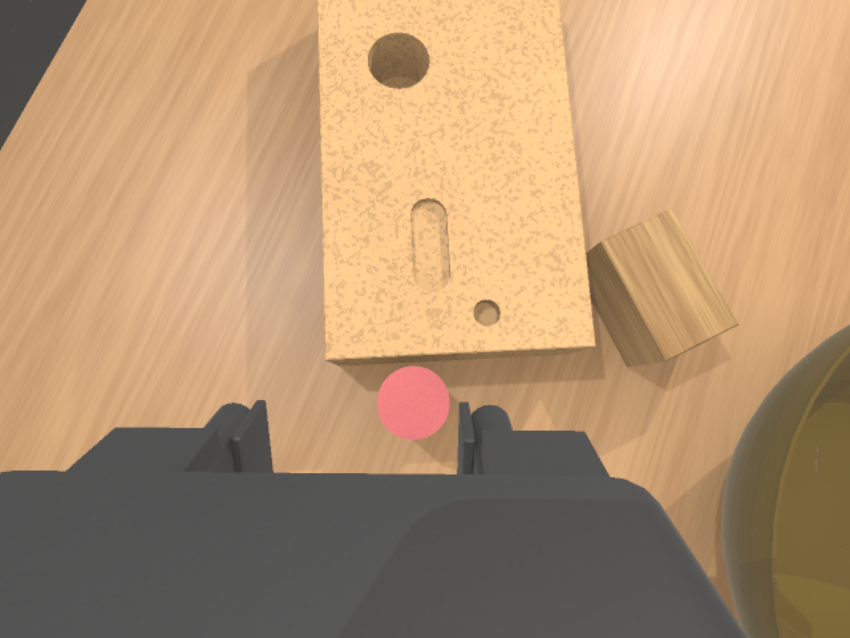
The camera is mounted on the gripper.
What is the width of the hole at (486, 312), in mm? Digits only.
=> 10
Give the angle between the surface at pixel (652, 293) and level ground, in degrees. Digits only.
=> 0
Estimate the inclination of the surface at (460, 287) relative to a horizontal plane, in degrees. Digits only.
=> 0
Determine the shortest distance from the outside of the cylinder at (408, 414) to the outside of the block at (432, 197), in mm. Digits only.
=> 4
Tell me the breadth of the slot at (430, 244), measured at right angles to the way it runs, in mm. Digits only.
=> 14
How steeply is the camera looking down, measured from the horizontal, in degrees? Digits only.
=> 81
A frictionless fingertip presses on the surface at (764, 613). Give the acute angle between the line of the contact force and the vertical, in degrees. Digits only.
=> 82
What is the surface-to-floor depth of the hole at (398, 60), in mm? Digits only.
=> 29
